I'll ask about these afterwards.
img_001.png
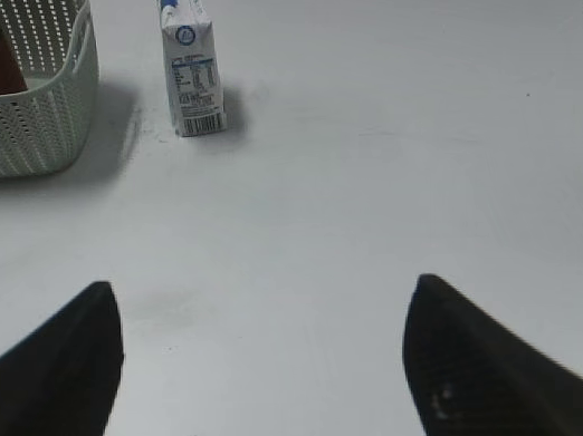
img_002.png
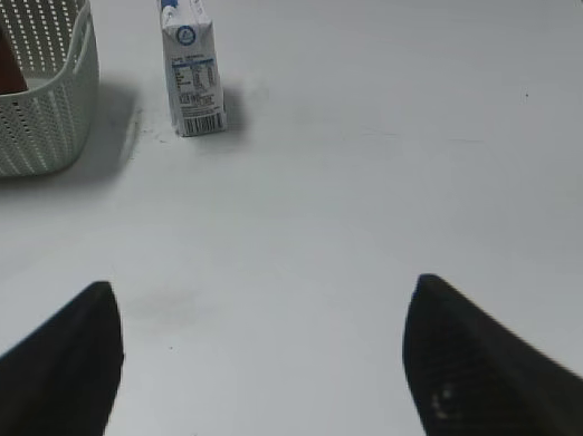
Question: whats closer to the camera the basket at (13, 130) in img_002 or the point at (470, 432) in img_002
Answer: point at (470, 432) in img_002

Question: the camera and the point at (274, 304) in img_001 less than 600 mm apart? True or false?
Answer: True

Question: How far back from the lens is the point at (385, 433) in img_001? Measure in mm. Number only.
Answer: 311

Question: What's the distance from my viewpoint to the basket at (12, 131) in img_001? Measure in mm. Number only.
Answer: 378

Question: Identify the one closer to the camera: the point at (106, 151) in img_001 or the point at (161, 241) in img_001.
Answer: point at (161, 241) in img_001

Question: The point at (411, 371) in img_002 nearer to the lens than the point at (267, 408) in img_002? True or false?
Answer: True

